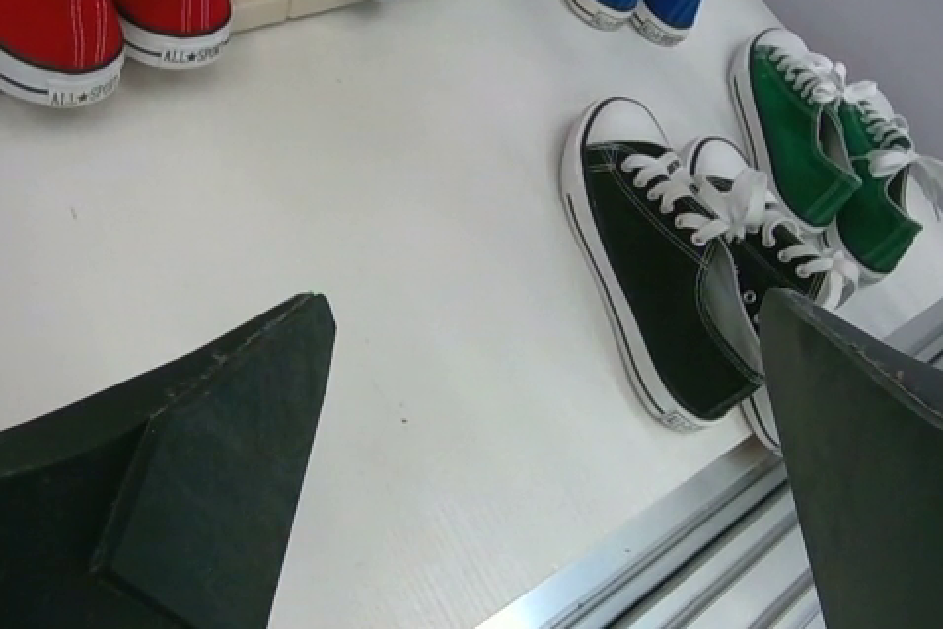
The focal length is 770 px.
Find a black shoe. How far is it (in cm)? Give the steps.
Position in the image: (653, 245)
Edges: (600, 283), (718, 238)
Apparent span = √((718 − 600)² + (283 − 238)²) = 126 px
True span ≈ 8.4 cm
Distance from the camera = focal length × true span / apparent span = 770 × 8.4 / 126 = 51.3 cm
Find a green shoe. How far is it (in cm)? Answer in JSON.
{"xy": [786, 87], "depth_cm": 69.5}
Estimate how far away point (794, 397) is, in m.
0.128
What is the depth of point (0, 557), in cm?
6.0
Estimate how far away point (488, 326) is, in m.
0.464
